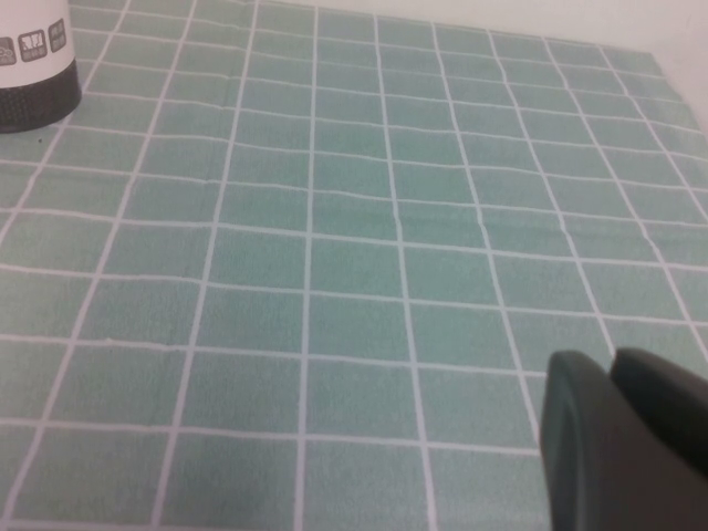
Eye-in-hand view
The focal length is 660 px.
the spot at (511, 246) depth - 40.5 cm
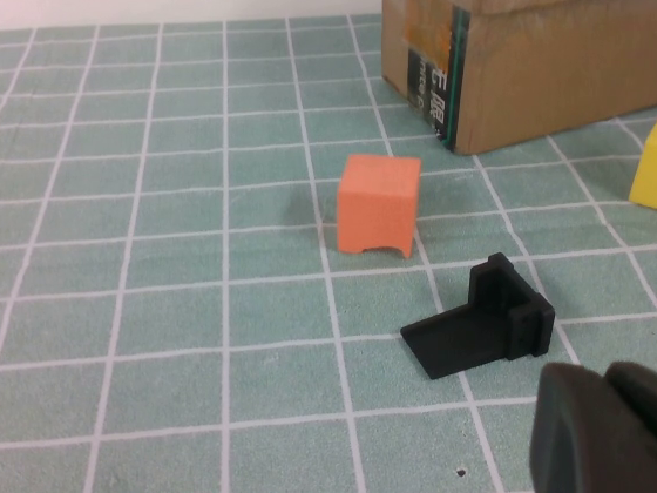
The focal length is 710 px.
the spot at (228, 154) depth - 42.5 cm
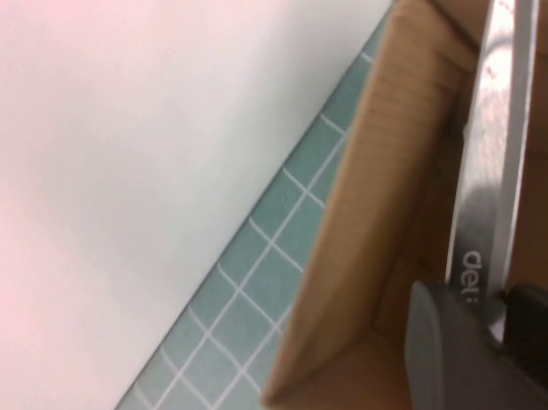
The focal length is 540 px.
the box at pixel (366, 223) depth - 26.0 cm
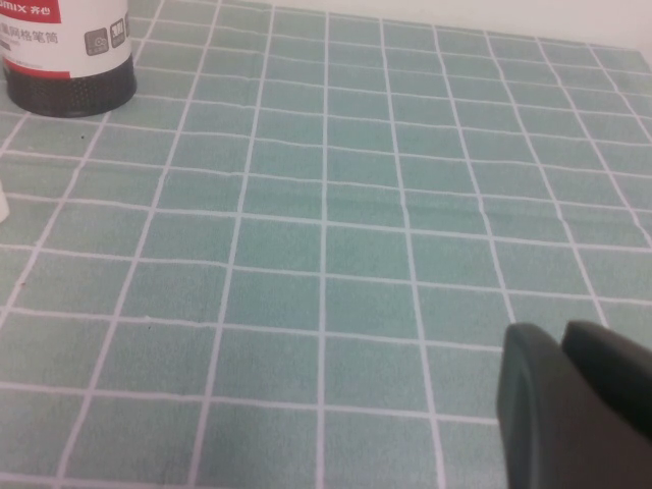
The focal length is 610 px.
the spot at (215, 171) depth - 39.4 cm
